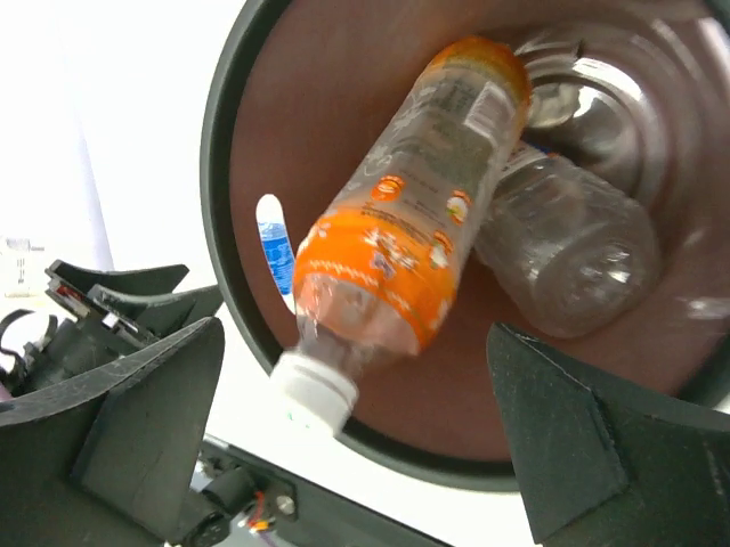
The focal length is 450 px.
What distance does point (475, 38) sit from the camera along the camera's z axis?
23.8cm

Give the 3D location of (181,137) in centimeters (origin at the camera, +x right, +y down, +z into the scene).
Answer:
(-22.4, -16.7, 55.3)

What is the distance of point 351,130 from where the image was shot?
0.237 metres

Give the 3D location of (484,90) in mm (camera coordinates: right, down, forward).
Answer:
(61, -90, 223)

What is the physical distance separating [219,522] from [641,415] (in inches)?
26.48

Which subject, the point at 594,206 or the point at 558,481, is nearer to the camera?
the point at 558,481

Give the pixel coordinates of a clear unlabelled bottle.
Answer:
[565,245]

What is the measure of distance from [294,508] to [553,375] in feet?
2.140

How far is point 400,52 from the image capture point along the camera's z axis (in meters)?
0.232

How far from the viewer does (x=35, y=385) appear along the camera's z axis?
335mm

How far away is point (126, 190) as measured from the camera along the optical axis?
650mm

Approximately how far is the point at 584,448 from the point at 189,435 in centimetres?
9.6

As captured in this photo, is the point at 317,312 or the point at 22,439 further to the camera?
the point at 317,312

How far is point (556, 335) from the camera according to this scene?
216 millimetres

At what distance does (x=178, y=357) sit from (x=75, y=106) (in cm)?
71.9

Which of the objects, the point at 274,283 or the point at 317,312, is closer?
the point at 317,312

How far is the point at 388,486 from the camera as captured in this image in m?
0.538

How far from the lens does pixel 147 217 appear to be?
639 millimetres

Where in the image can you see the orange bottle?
[411, 228]
